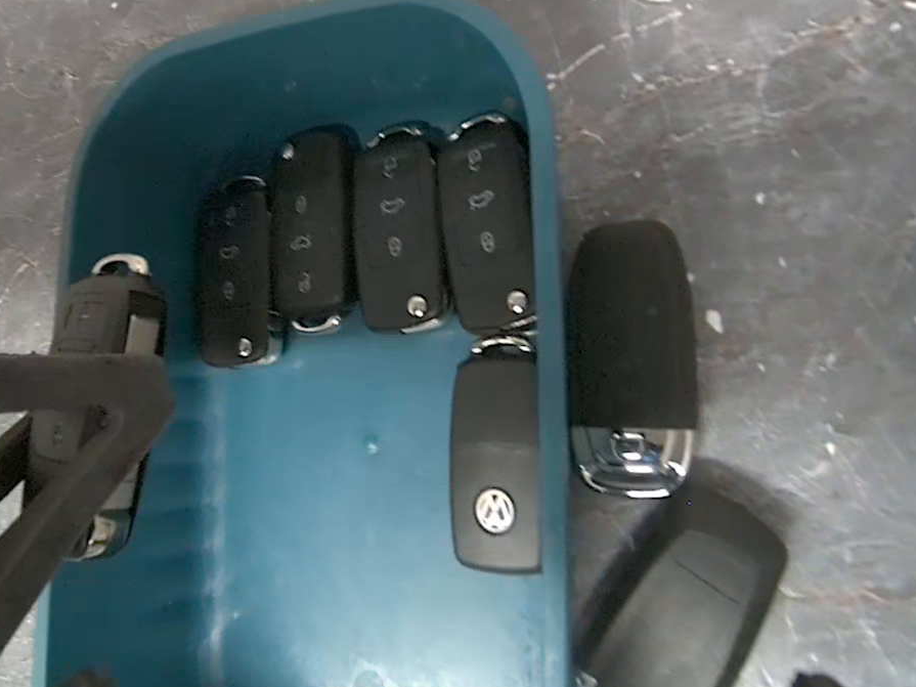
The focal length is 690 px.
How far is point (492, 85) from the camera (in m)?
0.22
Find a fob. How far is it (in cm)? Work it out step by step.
Pixel: (486, 162)
Edge pixels: (479, 116), (494, 333)
Size in pixels = sqrt((494 - 479)**2 + (333 - 116)**2) = 218 px
Physical size ~ 7.0 cm
Distance from the camera = focal length * physical size / size in pixels = 690 * 7.0 / 218 = 22.2 cm
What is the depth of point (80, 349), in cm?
16.9
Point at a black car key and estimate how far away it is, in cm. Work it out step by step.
Pixel: (397, 229)
Edge pixels: (388, 129), (406, 332)
Size in pixels = sqrt((406 - 388)**2 + (332 - 129)**2) = 204 px
Physical size ~ 6.9 cm
Distance from the camera = focal length * physical size / size in pixels = 690 * 6.9 / 204 = 23.3 cm
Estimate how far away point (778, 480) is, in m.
0.20
